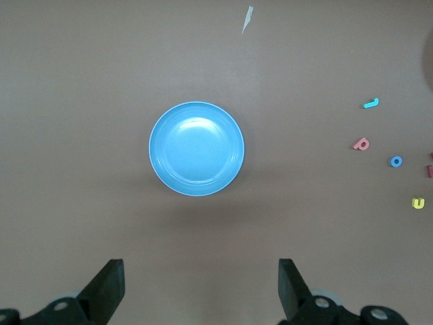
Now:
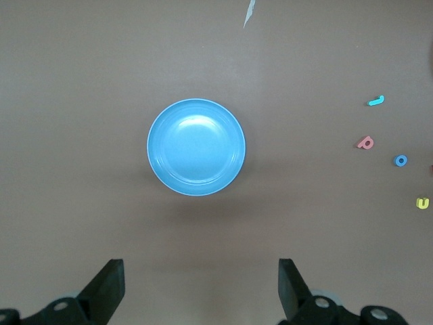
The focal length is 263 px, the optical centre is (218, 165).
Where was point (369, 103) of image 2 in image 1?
[364, 105]
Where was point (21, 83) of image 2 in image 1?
[28, 87]
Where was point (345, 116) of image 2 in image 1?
[341, 118]
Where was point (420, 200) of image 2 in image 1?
[416, 200]
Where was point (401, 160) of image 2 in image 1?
[396, 160]
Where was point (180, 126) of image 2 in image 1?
[181, 128]
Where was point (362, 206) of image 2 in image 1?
[359, 206]
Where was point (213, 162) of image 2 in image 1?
[213, 163]
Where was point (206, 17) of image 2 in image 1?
[205, 23]
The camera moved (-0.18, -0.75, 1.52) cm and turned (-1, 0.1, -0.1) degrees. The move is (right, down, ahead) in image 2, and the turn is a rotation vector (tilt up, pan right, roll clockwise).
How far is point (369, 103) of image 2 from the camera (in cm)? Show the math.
Match in image 1: (364, 105)
Lens distortion: small
With the camera's turn undone = (364, 105) rotated by (1, -0.1, 0.1) degrees = (364, 100)
Parallax in x = 364 − 369 = -5 px, too small to triangulate
Depth ≈ 54.3 cm
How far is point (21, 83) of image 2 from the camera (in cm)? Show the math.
Match in image 1: (28, 87)
Lens distortion: small
With the camera's turn undone = (28, 87) rotated by (1, -0.1, 0.1) degrees = (26, 82)
Parallax in x = 26 − 21 = 5 px, too small to triangulate
Depth ≈ 51.4 cm
